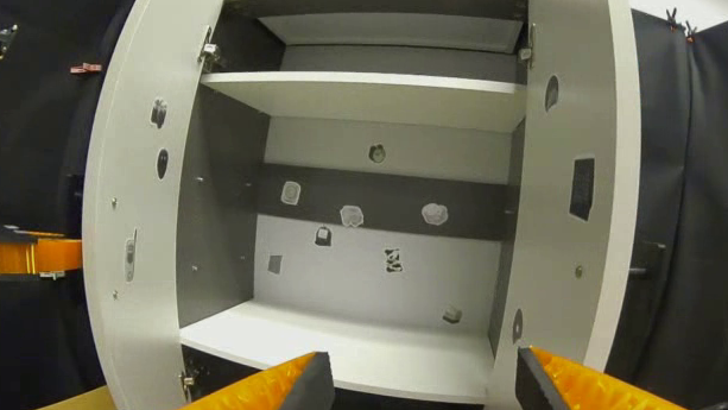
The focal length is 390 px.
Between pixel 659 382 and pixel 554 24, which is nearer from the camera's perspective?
pixel 554 24

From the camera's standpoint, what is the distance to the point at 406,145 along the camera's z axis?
0.712 meters

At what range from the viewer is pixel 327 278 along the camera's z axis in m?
0.739

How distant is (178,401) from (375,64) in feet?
2.448

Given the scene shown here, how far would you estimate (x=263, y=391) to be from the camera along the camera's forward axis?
116 millimetres

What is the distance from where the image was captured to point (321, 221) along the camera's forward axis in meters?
0.740

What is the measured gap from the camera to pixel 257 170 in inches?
28.93

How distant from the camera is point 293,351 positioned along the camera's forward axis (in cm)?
51.2

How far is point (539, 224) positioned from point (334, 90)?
0.330 metres

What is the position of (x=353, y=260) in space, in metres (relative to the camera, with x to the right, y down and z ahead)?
(-0.022, 0.122, 0.730)

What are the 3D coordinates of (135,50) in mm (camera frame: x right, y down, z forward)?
(-234, -165, 300)

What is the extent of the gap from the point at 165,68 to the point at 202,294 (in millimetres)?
393

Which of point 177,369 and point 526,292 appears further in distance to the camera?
point 177,369

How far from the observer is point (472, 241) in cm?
69.1

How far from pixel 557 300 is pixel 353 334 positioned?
0.466 meters

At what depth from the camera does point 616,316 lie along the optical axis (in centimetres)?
14.8

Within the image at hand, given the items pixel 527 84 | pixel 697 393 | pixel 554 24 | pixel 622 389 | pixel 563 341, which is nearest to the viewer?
pixel 622 389

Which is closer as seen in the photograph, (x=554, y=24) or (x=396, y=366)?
(x=554, y=24)

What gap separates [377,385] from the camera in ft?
1.408

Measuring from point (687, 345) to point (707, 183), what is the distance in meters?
0.526

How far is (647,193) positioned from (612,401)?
103.2cm

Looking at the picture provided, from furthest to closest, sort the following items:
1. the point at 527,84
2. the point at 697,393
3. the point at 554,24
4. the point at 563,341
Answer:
the point at 697,393 → the point at 527,84 → the point at 554,24 → the point at 563,341

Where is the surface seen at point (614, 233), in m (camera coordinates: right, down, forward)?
(0.115, 0.017, 0.148)
